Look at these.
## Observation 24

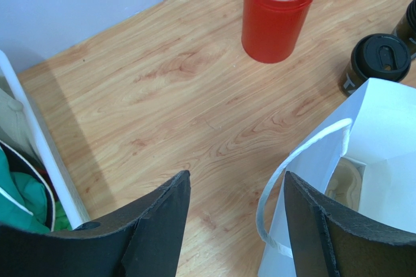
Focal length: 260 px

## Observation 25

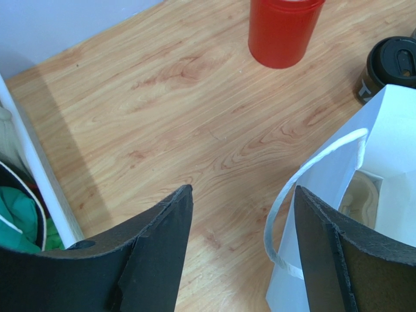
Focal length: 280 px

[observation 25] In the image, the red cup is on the right.
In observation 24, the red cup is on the right.
